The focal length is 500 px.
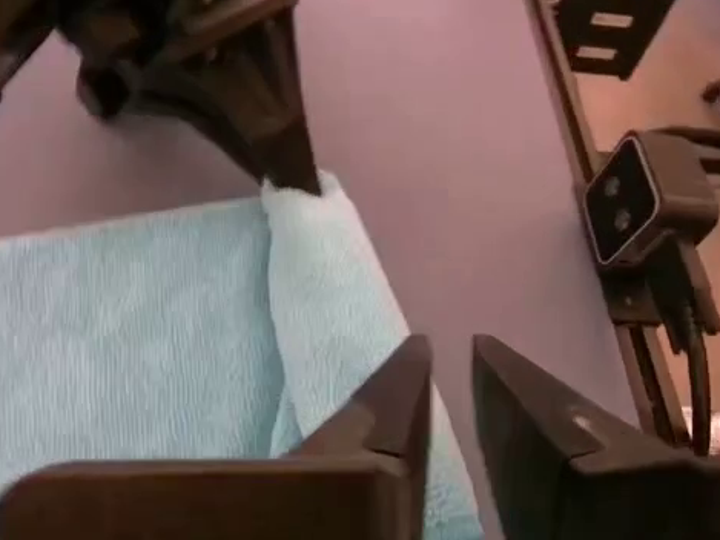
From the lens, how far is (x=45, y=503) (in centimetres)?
3.8

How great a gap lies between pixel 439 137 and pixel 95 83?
173 millimetres

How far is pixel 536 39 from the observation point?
34.9 centimetres

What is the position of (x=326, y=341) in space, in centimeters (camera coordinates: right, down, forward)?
(-1.3, 2.8, 19.7)

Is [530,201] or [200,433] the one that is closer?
[200,433]

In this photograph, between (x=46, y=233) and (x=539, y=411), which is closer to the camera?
(x=539, y=411)

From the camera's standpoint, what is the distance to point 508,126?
11.44 inches

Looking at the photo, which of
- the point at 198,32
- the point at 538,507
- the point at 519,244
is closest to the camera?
the point at 538,507

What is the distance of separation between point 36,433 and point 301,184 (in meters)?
0.14

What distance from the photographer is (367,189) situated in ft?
0.84

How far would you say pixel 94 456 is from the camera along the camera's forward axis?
17.9 cm

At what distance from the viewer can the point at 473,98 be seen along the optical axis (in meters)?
0.30

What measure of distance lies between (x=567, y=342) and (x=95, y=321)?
19.6cm

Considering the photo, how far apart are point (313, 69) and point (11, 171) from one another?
17.0 cm

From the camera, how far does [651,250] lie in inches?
7.80

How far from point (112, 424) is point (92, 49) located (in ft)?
0.45

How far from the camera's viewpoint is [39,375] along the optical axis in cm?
19.6

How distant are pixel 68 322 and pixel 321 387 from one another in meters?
0.11

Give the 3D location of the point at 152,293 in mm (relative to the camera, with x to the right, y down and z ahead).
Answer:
(-86, 10, 216)

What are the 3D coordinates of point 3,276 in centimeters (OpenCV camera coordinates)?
(-14.9, 0.3, 22.0)

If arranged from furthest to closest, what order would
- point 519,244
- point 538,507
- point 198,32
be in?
point 519,244 > point 198,32 > point 538,507

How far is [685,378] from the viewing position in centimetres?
19.7
